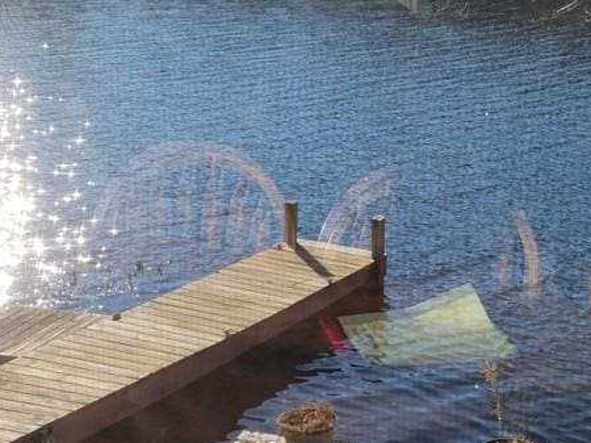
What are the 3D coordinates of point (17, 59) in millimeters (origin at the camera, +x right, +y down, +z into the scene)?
(-9714, -5651, 39714)

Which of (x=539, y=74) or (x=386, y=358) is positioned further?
(x=539, y=74)

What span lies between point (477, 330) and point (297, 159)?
10.2 meters

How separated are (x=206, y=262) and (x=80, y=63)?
1820 centimetres

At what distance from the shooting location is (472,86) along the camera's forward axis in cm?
3480

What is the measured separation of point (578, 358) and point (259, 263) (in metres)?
5.80

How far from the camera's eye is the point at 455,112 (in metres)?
32.3

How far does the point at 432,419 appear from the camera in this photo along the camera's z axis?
16.0 meters

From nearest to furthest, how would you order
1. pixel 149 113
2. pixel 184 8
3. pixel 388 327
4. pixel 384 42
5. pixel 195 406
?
pixel 195 406 < pixel 388 327 < pixel 149 113 < pixel 384 42 < pixel 184 8

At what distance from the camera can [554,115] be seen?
3177cm

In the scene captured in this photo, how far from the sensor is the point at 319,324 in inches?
760

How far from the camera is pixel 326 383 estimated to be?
1733 cm

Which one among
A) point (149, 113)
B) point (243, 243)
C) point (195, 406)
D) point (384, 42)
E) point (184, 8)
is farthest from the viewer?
point (184, 8)

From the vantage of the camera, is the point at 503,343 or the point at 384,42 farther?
the point at 384,42

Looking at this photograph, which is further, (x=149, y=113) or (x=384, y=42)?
(x=384, y=42)

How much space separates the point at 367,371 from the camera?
17705mm

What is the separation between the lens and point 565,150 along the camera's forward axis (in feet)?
94.3

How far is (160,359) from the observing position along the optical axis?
15636mm

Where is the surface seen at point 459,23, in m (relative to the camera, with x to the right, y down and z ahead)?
(6.39, -7.75, 43.88)

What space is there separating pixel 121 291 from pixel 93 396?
693cm

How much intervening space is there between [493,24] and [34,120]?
19.0 meters

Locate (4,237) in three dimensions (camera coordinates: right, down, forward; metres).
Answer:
(-6.19, 0.34, 24.15)

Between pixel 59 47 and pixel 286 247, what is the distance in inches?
900
